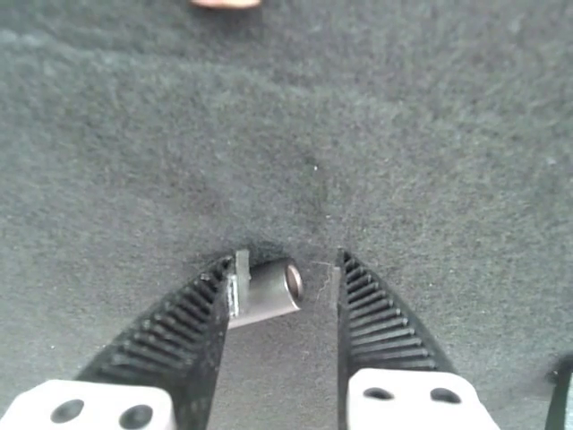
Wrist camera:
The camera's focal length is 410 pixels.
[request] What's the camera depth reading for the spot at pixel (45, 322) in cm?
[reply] 17.4
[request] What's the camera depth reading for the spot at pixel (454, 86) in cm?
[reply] 9.8
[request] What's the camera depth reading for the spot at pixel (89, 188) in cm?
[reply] 12.9
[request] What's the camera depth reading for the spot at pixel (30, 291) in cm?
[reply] 16.2
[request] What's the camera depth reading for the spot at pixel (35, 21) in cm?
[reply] 10.1
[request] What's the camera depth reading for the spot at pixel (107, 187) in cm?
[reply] 12.8
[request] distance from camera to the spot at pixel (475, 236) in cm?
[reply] 12.4
